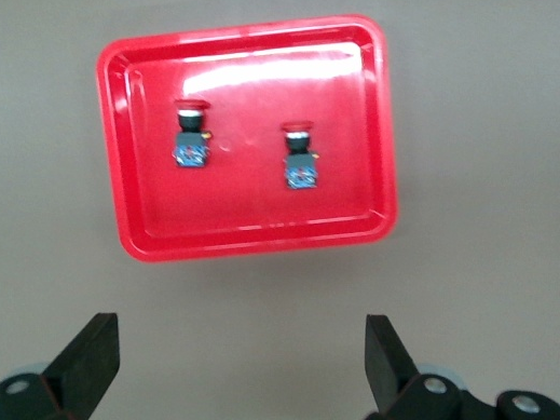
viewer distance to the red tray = 500 mm
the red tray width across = 329 mm
